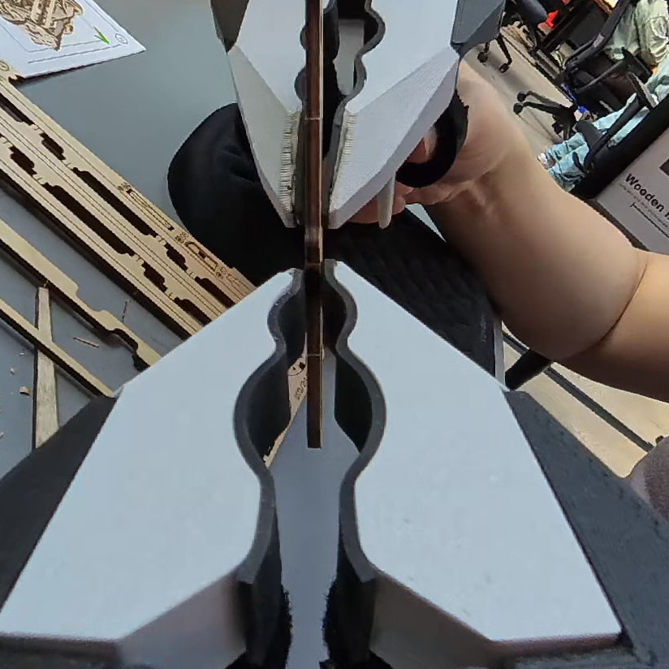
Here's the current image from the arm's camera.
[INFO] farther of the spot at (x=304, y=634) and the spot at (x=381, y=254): The spot at (x=381, y=254)
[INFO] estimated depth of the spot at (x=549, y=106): 418cm
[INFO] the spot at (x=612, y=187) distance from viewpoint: 72cm
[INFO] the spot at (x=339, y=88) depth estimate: 22cm
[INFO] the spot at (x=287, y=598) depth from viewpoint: 19cm
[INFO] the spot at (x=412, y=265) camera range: 33cm
